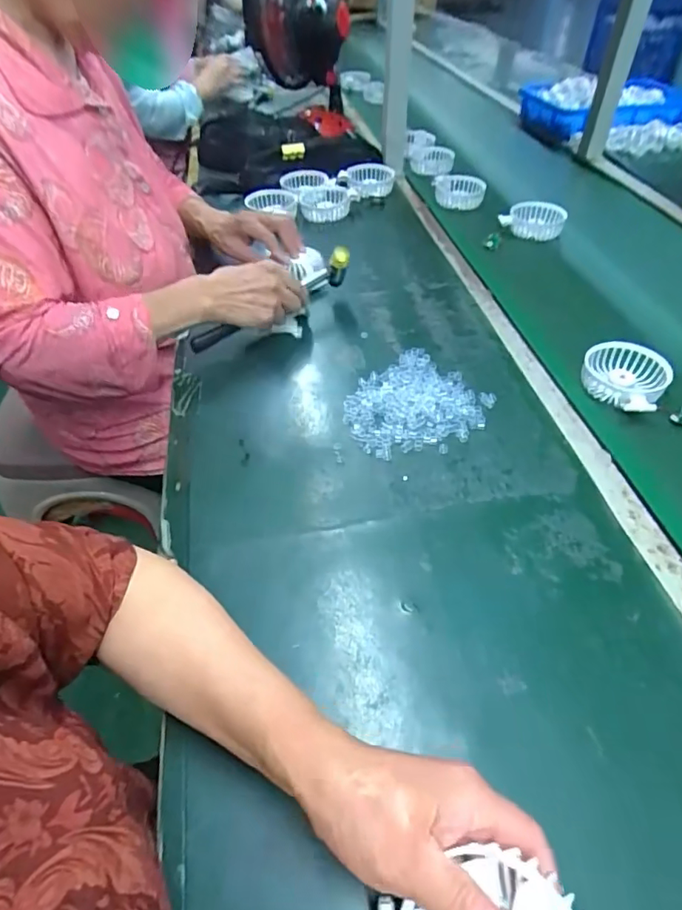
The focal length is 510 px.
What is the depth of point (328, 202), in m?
0.909
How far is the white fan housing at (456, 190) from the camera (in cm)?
94.8
